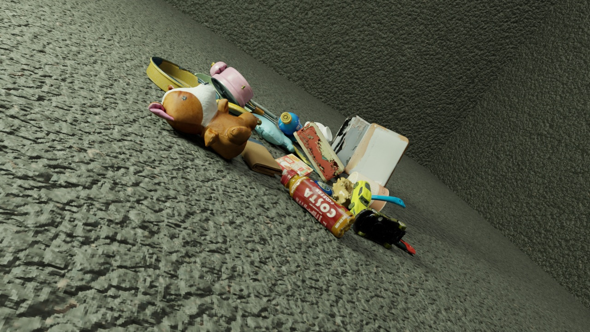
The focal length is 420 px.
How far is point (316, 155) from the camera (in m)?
1.166
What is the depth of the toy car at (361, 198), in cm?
100.1
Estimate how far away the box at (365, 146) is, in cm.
130.5
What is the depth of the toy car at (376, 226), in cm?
98.5
